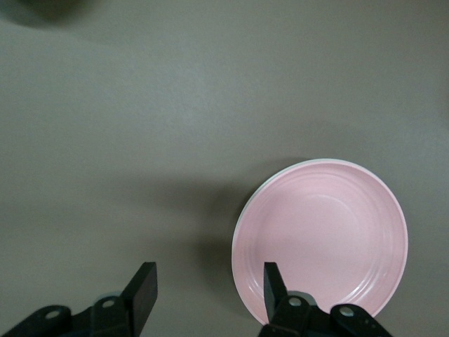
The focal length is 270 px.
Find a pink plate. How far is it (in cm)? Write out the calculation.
Pixel: (323, 238)
Endpoints: (231, 245), (407, 233)
Size in pixels = sqrt((407 - 231)^2 + (245 - 233)^2) = 176 px
Physical size ≈ 19.3 cm
Depth = focal length * physical size / size in pixels = 270 * 19.3 / 176 = 29.6 cm
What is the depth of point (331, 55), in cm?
29.3
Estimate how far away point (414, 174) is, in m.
0.317
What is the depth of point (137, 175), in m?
0.290
